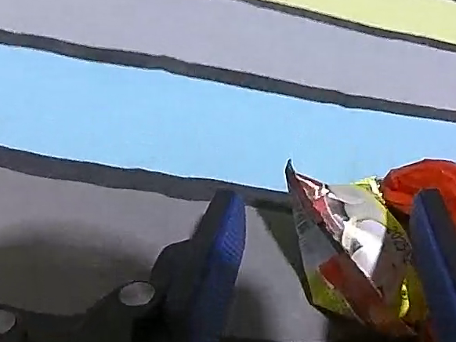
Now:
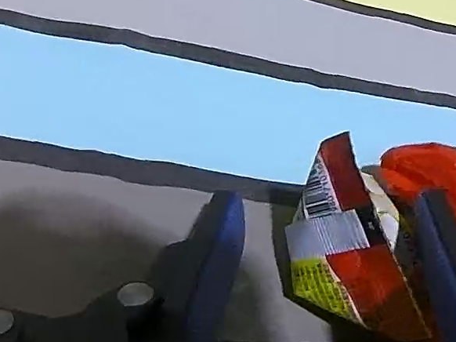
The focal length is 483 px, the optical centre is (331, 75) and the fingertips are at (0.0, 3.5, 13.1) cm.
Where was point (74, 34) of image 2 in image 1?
[114, 60]
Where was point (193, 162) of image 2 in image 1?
[228, 178]
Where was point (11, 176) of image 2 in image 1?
[59, 194]
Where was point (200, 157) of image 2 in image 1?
[234, 173]
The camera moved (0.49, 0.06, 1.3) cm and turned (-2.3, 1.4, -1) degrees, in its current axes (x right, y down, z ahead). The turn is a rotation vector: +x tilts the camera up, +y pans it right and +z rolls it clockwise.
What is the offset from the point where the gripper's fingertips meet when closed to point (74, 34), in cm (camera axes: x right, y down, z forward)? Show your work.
In image 1: (114, 60)
Lens distortion: too large to triangulate
Depth by eye ~ 15.3 cm
Right of the camera ~ -9.1 cm
Down from the camera ~ -1.5 cm
From the fingertips = (right, down, depth) - fingertips = (-9.1, -1.5, 15.3) - (0.0, 3.5, 13.1) = (-9.1, -5.0, 2.2) cm
Between the fingers? no
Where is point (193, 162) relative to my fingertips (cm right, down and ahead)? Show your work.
In image 1: (228, 178)
Lens distortion: too large to triangulate
Depth by eye ~ 14.0 cm
Right of the camera ~ -4.2 cm
Down from the camera ~ 2.6 cm
From the fingertips = (right, down, depth) - fingertips = (-4.2, 2.6, 14.0) - (0.0, 3.5, 13.1) = (-4.2, -0.9, 0.9) cm
Between the fingers? maybe
